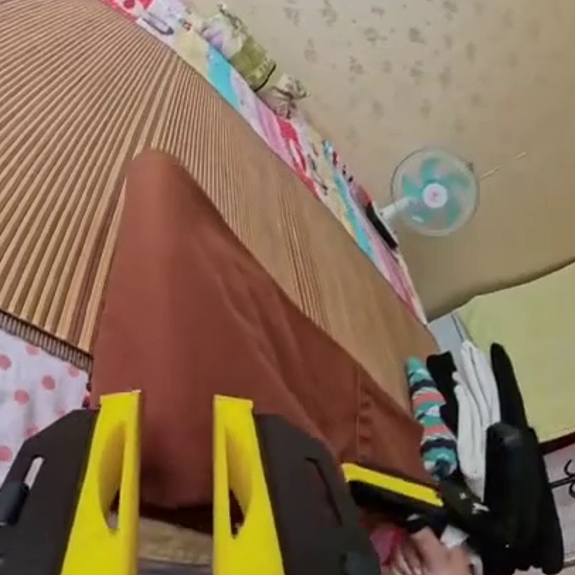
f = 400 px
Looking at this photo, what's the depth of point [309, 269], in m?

0.790 m

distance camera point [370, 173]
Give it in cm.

205.6 cm

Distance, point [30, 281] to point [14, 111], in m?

0.221 m

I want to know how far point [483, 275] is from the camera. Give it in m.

2.571 m

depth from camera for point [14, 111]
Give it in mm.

329 mm

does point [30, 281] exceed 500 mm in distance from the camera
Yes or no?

no

